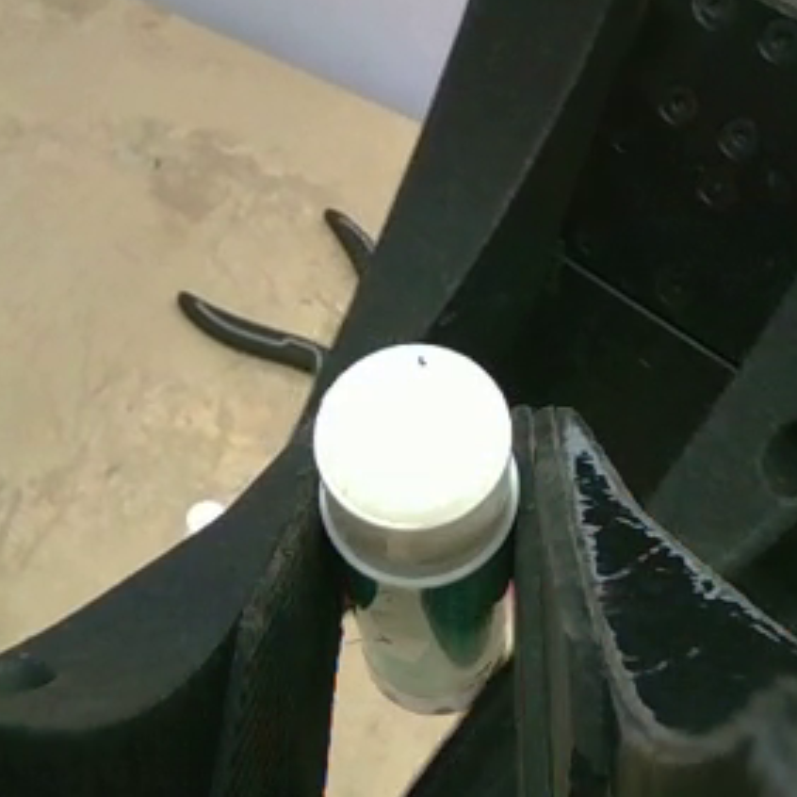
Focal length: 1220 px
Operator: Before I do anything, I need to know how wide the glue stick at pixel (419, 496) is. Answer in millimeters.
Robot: 17mm
